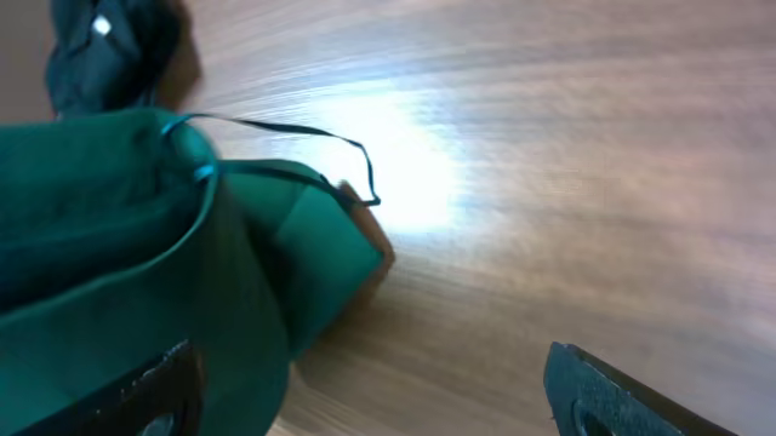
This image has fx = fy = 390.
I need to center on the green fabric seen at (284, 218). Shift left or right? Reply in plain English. Relative to the end effector, the green fabric seen at (284, 218) falls on the left.
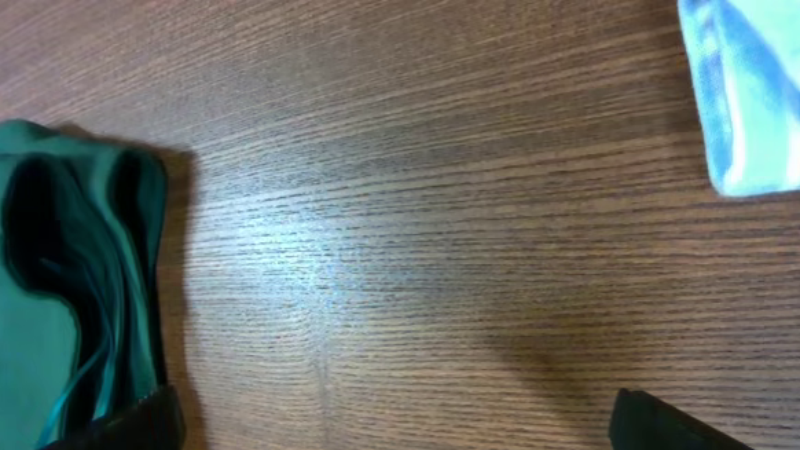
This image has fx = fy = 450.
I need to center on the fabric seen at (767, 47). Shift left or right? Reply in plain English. Relative to the end effector, the fabric seen at (767, 47) falls on the right.
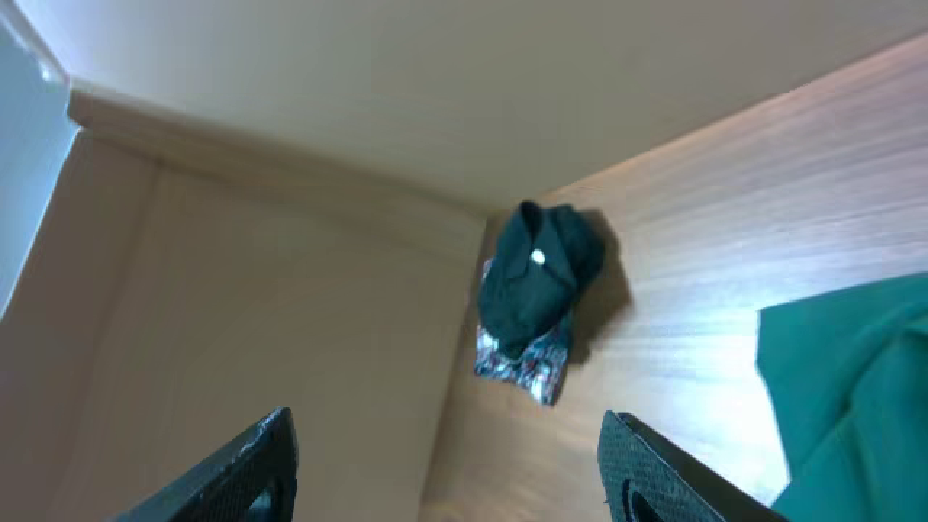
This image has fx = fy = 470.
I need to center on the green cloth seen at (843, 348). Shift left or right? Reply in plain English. Relative to the end effector, the green cloth seen at (843, 348) falls on the right.
